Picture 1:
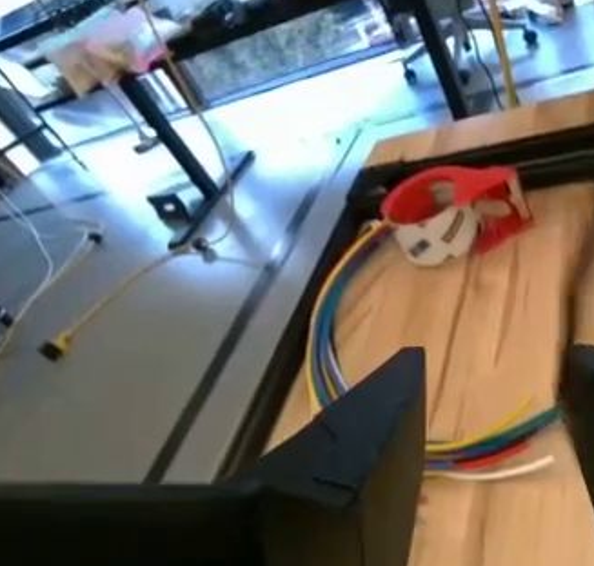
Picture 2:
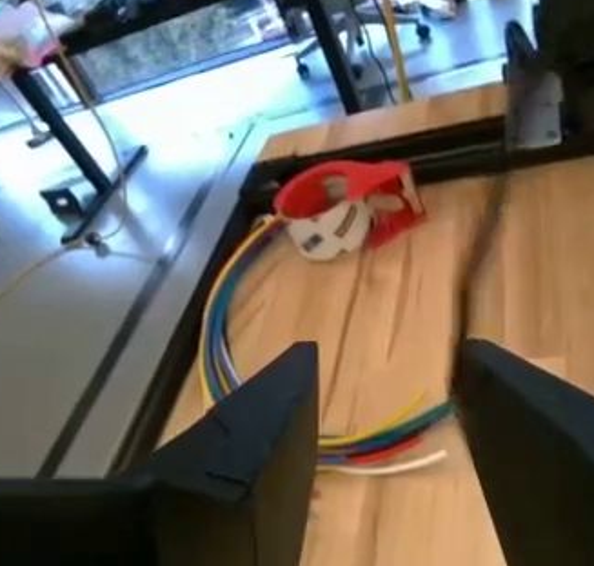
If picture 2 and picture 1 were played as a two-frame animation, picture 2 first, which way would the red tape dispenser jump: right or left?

right

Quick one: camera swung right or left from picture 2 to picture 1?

left

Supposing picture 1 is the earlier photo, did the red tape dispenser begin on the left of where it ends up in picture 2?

no

